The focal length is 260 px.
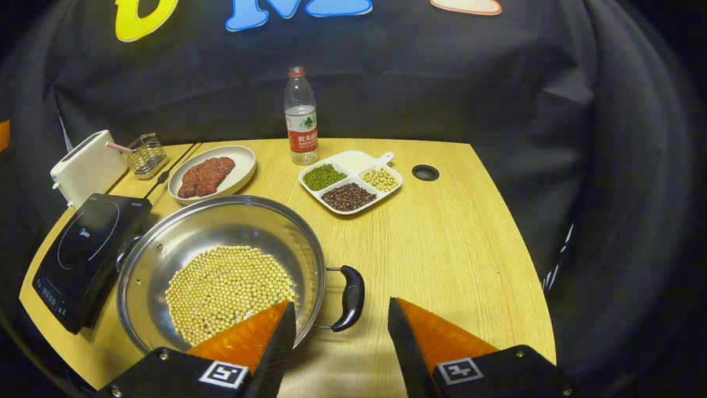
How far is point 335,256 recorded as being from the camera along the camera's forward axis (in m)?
0.340

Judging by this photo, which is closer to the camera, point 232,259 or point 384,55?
point 232,259

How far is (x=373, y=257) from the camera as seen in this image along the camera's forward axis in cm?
33.4

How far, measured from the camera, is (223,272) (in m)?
0.297

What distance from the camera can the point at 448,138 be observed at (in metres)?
0.591

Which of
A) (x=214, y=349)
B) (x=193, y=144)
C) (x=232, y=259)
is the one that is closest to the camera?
(x=214, y=349)

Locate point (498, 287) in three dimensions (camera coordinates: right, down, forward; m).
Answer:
(0.194, 0.131, 0.275)

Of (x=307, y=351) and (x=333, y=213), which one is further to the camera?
(x=333, y=213)

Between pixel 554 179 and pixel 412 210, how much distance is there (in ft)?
1.545

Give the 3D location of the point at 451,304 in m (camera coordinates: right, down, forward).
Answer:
(0.120, 0.145, 0.266)

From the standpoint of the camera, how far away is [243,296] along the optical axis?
0.268 meters

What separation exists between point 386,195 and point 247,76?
0.483 meters

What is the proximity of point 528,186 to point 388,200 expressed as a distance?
1.457ft

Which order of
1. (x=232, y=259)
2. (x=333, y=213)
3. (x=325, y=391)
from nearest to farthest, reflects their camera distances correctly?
(x=325, y=391), (x=232, y=259), (x=333, y=213)

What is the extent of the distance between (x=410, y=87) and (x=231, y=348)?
0.597 meters

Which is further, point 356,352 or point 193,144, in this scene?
point 193,144

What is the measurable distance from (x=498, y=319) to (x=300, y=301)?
24.2cm

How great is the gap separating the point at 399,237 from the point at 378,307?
4.91 inches

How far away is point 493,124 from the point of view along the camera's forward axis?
0.536m

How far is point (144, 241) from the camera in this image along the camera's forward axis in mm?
260

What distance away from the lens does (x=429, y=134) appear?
593 millimetres

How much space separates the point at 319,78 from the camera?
0.525m

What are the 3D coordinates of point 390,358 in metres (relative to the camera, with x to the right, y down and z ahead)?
(0.042, 0.191, 0.216)
